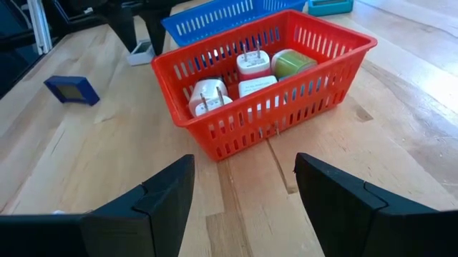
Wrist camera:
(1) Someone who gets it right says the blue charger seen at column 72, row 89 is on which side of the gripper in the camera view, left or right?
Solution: left
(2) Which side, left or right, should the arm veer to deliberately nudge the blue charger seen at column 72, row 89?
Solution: left
